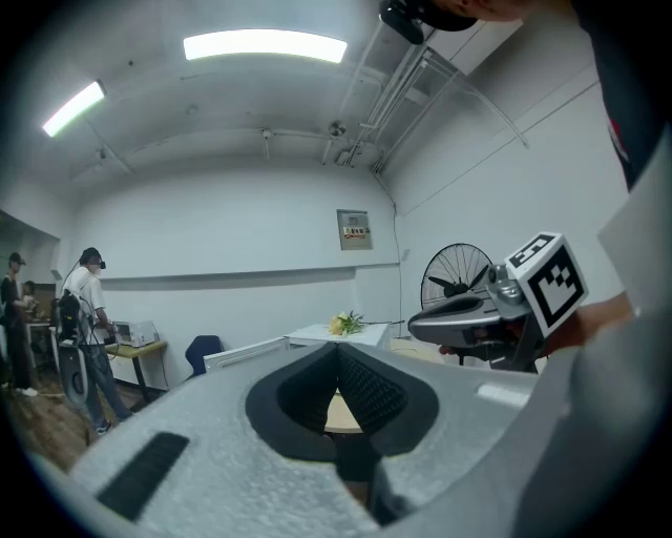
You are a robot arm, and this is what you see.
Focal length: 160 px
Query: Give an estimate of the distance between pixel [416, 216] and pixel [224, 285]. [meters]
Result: 2.4 m
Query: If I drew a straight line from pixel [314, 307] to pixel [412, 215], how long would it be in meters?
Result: 1.7 m
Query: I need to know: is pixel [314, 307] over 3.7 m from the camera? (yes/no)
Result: no
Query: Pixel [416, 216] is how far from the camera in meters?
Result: 1.8 m
